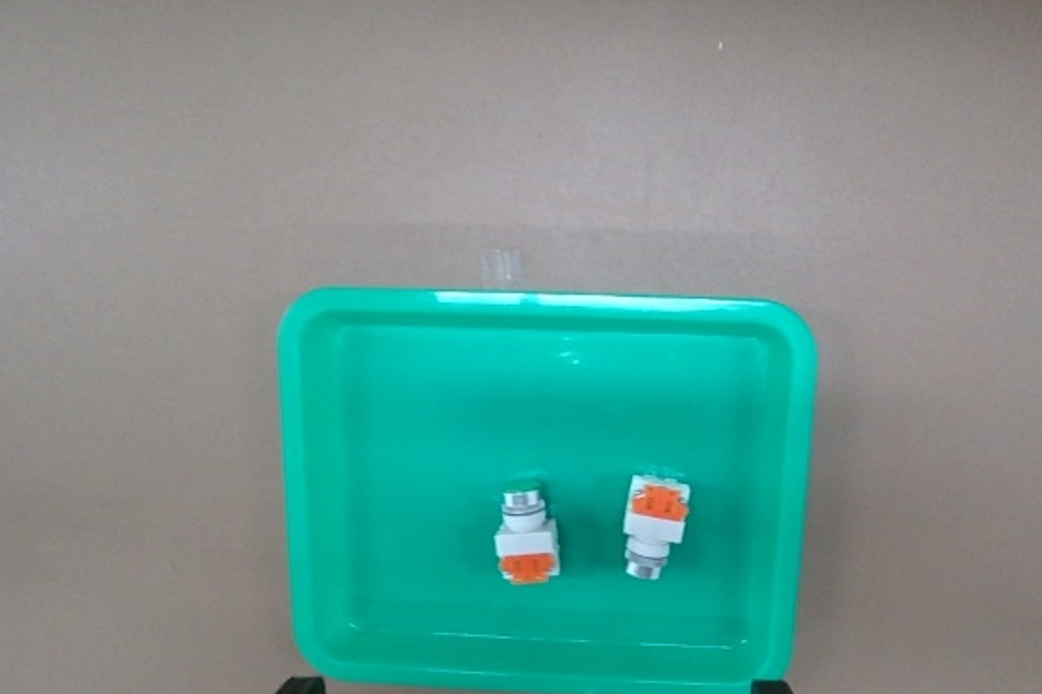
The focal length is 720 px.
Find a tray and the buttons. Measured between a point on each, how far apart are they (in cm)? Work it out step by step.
Tray: pixel (395, 451), depth ~ 48.8 cm
Buttons: pixel (529, 537), depth ~ 46.4 cm
Difference in the image plane ~ 10.7 cm
Depth difference = 48.8 - 46.4 = 2.4 cm
Total distance = sqrt(difference in the image plane**2 + depth difference**2) = sqrt(10.7**2 + 2.4**2) = 11.0 cm
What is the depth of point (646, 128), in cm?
44.0
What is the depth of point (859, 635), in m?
0.496
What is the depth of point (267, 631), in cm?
52.0
